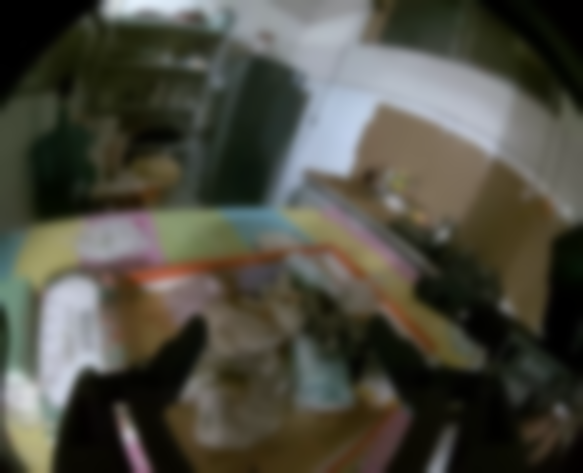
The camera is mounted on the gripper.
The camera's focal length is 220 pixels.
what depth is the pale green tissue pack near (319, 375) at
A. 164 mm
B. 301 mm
A.

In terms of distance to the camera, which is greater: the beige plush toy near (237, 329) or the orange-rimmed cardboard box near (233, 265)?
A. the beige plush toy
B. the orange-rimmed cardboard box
B.

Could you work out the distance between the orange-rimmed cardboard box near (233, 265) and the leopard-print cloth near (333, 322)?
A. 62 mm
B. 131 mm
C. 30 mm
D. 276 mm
B.

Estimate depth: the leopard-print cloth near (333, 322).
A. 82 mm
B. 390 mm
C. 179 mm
C.

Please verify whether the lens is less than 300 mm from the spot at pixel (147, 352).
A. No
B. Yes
B.

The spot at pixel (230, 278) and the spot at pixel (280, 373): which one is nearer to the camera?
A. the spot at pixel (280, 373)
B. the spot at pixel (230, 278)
A.

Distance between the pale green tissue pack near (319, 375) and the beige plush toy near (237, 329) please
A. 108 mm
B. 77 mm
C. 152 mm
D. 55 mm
B.

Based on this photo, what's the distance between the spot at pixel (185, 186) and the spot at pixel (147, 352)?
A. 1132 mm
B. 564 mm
A.

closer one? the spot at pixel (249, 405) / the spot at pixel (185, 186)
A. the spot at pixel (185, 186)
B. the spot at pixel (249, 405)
B.

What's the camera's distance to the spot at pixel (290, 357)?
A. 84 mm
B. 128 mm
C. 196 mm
C.

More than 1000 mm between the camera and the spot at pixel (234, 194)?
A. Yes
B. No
A.

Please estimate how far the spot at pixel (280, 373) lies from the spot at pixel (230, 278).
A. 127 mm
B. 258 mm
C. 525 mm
A.

